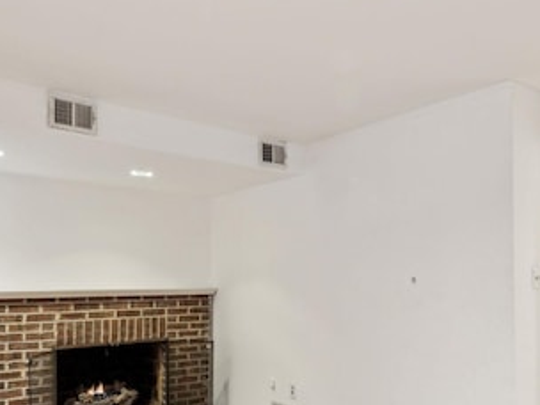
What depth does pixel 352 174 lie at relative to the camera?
4.22 metres

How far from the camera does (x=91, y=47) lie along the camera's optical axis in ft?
9.73

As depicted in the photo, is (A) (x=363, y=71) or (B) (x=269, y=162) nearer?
(A) (x=363, y=71)

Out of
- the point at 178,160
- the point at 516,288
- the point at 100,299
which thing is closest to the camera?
the point at 516,288

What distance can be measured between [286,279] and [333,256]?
673 mm

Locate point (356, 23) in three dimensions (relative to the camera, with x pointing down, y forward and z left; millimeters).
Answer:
(-796, 2546, -406)

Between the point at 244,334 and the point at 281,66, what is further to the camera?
the point at 244,334

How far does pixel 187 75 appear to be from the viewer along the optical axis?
329 cm

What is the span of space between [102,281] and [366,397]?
2.84m

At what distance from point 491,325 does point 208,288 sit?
11.3 feet

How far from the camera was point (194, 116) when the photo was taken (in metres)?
4.07

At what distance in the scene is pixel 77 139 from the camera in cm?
378

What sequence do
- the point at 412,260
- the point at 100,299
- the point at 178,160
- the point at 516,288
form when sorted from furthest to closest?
1. the point at 100,299
2. the point at 178,160
3. the point at 412,260
4. the point at 516,288

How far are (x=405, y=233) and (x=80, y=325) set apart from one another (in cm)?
317

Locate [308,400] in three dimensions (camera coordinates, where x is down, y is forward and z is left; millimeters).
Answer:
(1680, 4444, -326)

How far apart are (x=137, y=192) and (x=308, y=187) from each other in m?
1.91

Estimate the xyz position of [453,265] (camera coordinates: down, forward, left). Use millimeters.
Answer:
(400, 3317, -1180)

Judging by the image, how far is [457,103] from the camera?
3.41 metres

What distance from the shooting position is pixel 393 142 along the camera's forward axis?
3.87 meters

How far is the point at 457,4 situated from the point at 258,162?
2.41 metres

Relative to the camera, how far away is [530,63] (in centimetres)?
285

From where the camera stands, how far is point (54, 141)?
12.6 ft

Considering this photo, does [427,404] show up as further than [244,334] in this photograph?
No
